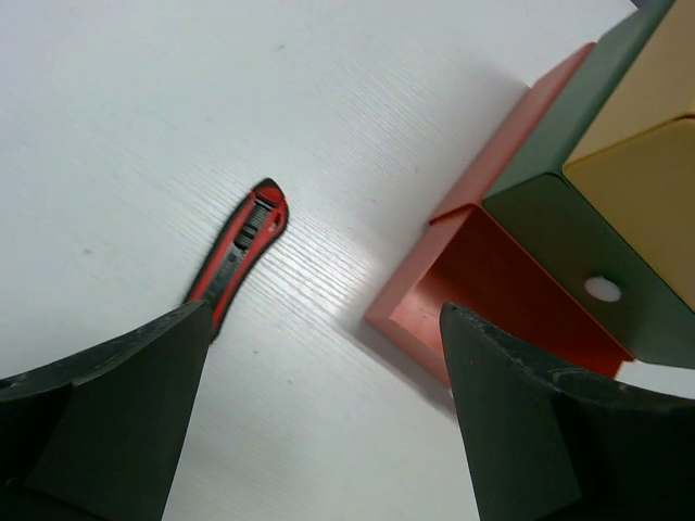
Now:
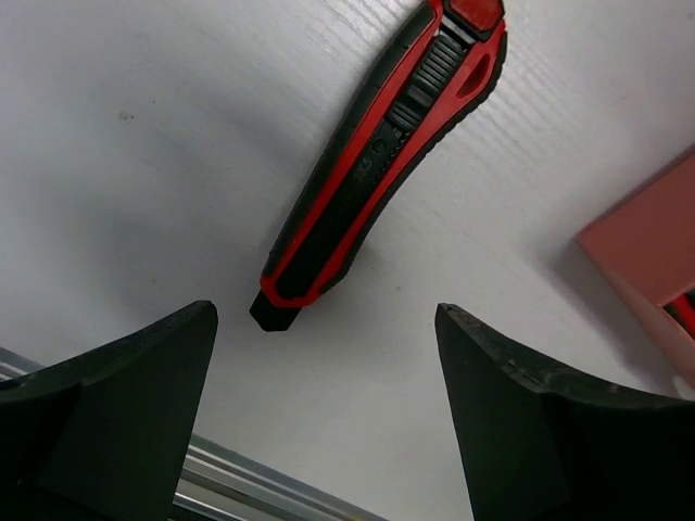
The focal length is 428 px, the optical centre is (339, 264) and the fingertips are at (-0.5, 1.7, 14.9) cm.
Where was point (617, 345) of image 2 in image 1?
[414, 385]
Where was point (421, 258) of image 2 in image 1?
[268, 329]
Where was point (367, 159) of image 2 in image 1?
[226, 264]
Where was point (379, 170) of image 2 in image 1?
[232, 270]
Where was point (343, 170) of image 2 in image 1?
[213, 270]
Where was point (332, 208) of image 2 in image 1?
[207, 292]
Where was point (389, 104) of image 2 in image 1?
[236, 235]
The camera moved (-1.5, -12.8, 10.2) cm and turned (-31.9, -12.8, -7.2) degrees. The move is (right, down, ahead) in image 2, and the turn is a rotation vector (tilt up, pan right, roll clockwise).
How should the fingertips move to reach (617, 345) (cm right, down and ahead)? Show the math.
In image 1: (414, 385)
Lens distortion: small
Without the rotation = (414, 385) rotated by (31.9, 12.8, 7.2) degrees = (519, 156)
Shift in y = 156 − 345 = -189 px
Pixels from centre = 156 − 264 = -108 px
Depth = (focal length × move down − pixels from centre × move ahead) ÷ shift = (428 × (-12.8) − (-108) × 10.2) ÷ (-189) = (-5478.4 − (-1101.6)) ÷ (-189) = -4376.8 ÷ (-189) = 23.2 cm
Right of the camera ≈ 15.3 cm
Down from the camera ≈ 4.5 cm
From the fingertips = (right, down, depth) − fingertips = (15.3, 4.5, 23.2) − (-0.5, 1.7, 14.9) = (15.8, 2.8, 8.3) cm
Would the fingertips close on that exact spot? no
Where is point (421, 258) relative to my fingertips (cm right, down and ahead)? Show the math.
In image 1: (268, 329)
Lens distortion: small
Without the rotation = (268, 329) rotated by (31.9, 12.8, 7.2) degrees = (373, 76)
Shift in y = 76 − 258 = -182 px
Pixels from centre = 76 − 264 = -188 px
Depth = (focal length × move down − pixels from centre × move ahead) ÷ shift = (428 × (-12.8) − (-188) × 10.2) ÷ (-182) = (-5478.4 − (-1917.6)) ÷ (-182) = -3560.8 ÷ (-182) = 19.6 cm
Right of the camera = (x − centre x) × depth ÷ focal length = (421 − 339) × 19.6 ÷ 428 = 3.8 cm
Down from the camera = (y − centre y) × depth ÷ focal length = (258 − 264) × 19.6 ÷ 428 = -0.3 cm
From the fingertips = (right, down, depth) − fingertips = (3.8, -0.3, 19.6) − (-0.5, 1.7, 14.9) = (4.3, -2.0, 4.7) cm
Would the fingertips close on that exact spot? no
